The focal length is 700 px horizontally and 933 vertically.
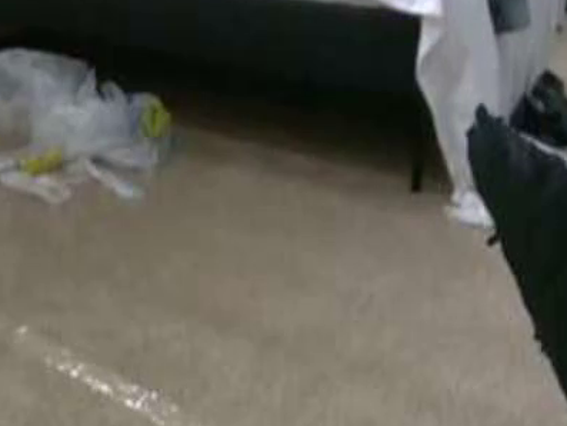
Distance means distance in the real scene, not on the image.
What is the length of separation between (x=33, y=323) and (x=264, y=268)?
459mm

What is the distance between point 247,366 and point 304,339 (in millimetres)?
129

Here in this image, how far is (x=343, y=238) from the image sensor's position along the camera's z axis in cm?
153.3

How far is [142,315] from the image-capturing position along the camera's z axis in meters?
1.169

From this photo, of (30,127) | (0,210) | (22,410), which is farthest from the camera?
(30,127)

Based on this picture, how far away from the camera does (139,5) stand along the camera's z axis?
6.804ft

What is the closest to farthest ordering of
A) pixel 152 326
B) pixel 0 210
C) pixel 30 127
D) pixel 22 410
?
pixel 22 410 → pixel 152 326 → pixel 0 210 → pixel 30 127

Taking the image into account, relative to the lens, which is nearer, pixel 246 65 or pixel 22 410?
pixel 22 410

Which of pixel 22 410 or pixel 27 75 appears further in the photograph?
pixel 27 75

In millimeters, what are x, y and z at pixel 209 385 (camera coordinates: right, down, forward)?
(-113, 189, 1034)

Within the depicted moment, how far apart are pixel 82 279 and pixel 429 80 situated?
0.889m

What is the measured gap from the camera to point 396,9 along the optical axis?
67.91 inches

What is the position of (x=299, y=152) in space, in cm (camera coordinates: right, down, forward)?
(3.3, -12.9, 199.7)

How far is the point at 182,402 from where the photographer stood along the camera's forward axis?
3.234 feet

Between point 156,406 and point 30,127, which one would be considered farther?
point 30,127

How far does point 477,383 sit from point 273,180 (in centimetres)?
75.9

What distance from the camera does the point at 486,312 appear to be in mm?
1325

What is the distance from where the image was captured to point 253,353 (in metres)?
1.115

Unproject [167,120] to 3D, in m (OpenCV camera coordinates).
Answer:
(-0.320, -0.189, 1.879)

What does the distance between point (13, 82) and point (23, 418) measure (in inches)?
41.97

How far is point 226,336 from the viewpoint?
1144 mm

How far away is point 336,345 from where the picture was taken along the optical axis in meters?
1.171

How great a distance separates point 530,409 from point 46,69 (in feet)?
4.307
